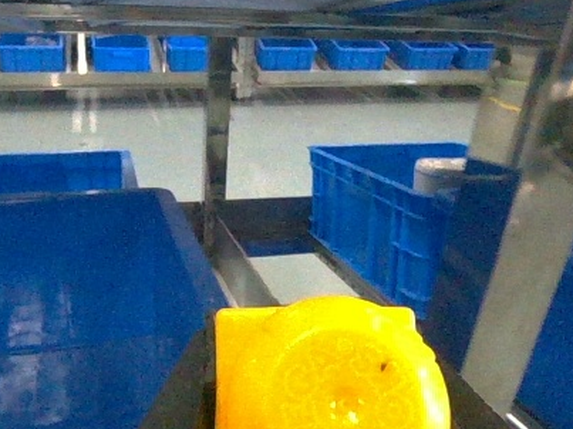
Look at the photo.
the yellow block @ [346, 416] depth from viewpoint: 6.4 centimeters
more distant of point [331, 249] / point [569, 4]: point [331, 249]
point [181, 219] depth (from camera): 51.0 centimeters
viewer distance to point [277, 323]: 7.2 centimeters
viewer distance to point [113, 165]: 95.4 centimeters
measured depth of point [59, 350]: 58.0 centimeters
